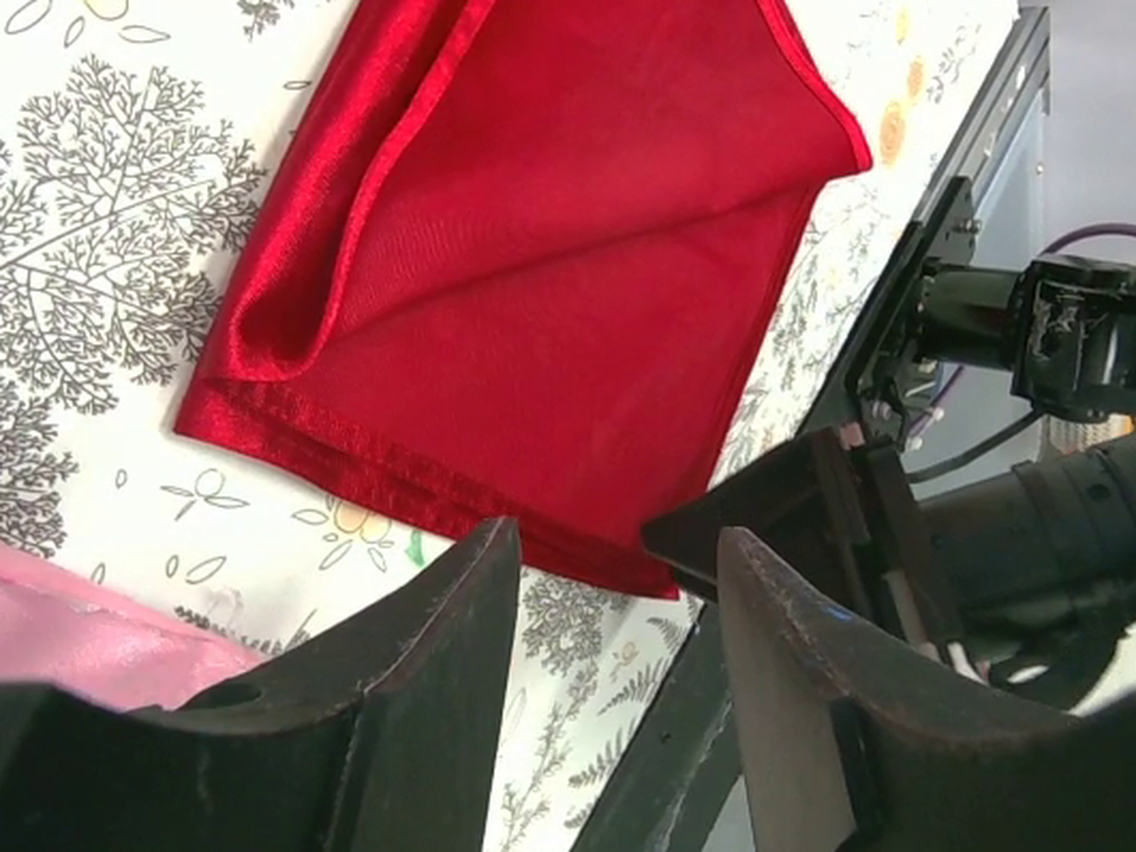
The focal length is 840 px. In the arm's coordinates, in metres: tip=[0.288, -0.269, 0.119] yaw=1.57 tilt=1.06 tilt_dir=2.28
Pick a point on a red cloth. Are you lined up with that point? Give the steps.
Red cloth: pixel (565, 148)
Where the gripper would land, going straight down: (300, 449)
Gap right in the picture ≈ 0.098 m
Gap up in the picture ≈ 0.075 m
Picture right, in the arm's axes = (cos(yaw), sin(yaw)) = (cos(1.57), sin(1.57)) = (0.001, 1.000)
Picture up, in the arm's axes = (-sin(yaw), cos(yaw)) = (-1.000, 0.001)
Move = gap right * picture right + gap up * picture up = 0.098 * (0.001, 1.000) + 0.075 * (-1.000, 0.001) = (-0.075, 0.098) m
Goal = tip + move = (0.288, -0.269) + (-0.075, 0.098) = (0.213, -0.171) m
Length of the move = sqrt((-0.075)^2 + 0.098^2) = 0.123 m
Lined up (within 0.02 m)? 0.123 >= 0.02, so no
